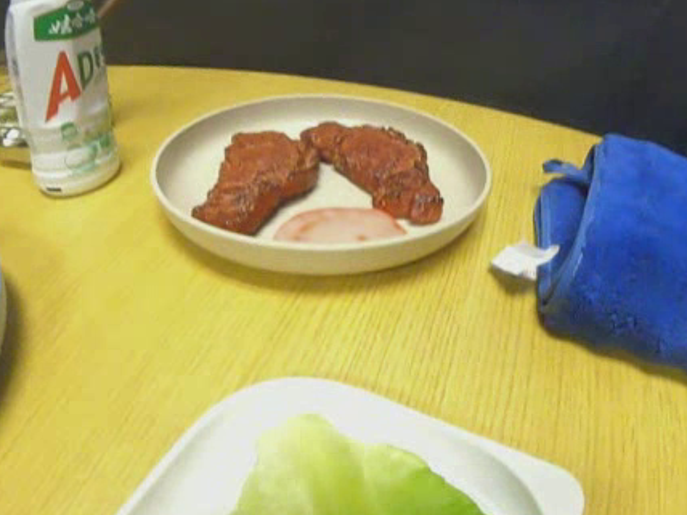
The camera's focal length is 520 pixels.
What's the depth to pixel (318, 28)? About 63.1 cm
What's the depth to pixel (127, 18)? About 75.1 cm
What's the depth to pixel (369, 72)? About 63.2 cm
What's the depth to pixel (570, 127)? About 54.9 cm
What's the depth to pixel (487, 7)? About 52.6 cm
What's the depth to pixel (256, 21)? About 66.5 cm
